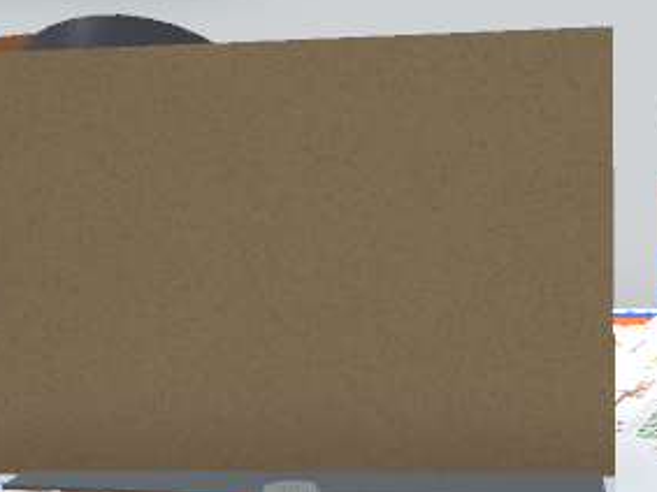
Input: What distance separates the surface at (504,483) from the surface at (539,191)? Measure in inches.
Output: 5.6
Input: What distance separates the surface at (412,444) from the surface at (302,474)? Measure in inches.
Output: 2.2
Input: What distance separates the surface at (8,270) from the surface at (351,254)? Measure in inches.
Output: 7.0
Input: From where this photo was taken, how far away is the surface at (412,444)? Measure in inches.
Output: 22.8
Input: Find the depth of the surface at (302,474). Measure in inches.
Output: 22.7
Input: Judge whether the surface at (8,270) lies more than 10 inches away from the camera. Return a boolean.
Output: true
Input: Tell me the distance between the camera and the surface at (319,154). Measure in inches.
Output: 22.8
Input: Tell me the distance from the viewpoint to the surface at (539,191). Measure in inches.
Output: 22.5
